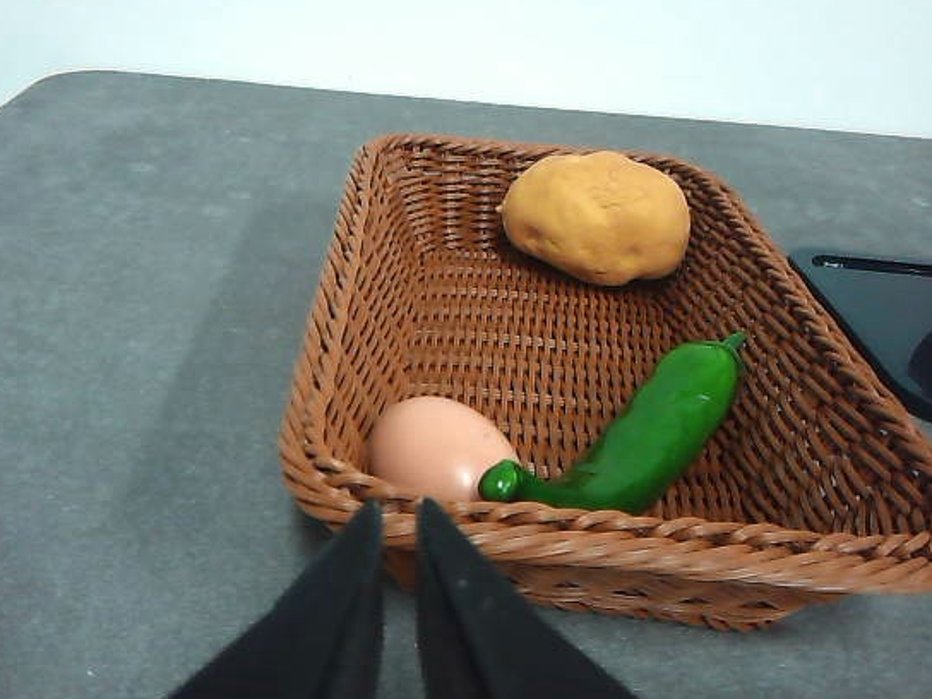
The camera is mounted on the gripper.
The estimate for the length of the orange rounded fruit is 9.2 centimeters.
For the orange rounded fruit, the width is 6.4 centimeters.
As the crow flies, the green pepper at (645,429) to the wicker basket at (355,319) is 11.1 centimeters.
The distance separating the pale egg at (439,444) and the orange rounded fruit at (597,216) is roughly 18.1 centimeters.
